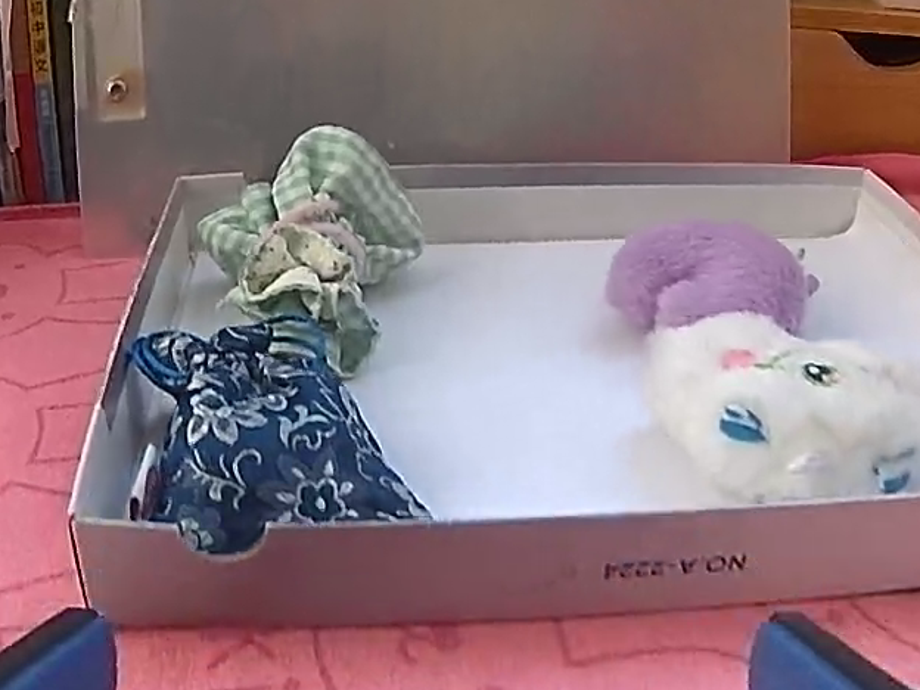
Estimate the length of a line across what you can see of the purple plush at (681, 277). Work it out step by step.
Real size ≈ 7.3 cm
Edge pixels: (608, 277), (814, 277)
Size in the image = 814 - 608 = 206 px
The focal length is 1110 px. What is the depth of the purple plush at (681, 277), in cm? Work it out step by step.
Distance from the camera = focal length * real size / size in the image = 1110 * 7.3 / 206 = 39.3 cm
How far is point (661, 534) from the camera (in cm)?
25.5
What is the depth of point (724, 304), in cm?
35.0
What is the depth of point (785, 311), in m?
0.354
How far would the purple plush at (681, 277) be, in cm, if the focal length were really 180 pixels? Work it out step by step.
Distance from the camera = focal length * real size / size in the image = 180 * 7.3 / 206 = 6.4 cm
